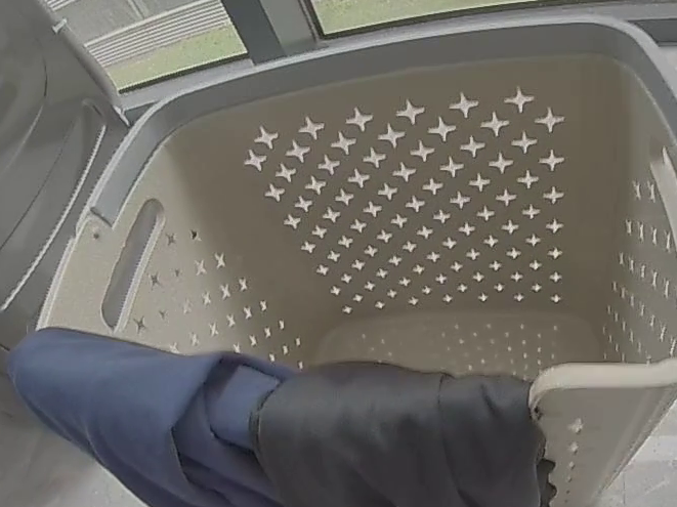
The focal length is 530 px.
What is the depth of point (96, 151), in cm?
61.0
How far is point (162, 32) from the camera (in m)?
0.961
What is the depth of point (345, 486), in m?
0.257
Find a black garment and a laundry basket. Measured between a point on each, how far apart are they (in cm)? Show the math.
Black garment: pixel (393, 470), depth ≈ 23.8 cm
Laundry basket: pixel (482, 197), depth ≈ 44.8 cm
Offset across the image ≈ 19.3 cm
Depth offset = 44.8 − 23.8 = 21.0 cm
Distance = √(offset across the image² + depth offset²) = √(19.3² + 21.0²) = 28.5 cm
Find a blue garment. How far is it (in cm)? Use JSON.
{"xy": [168, 421], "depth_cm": 23.7}
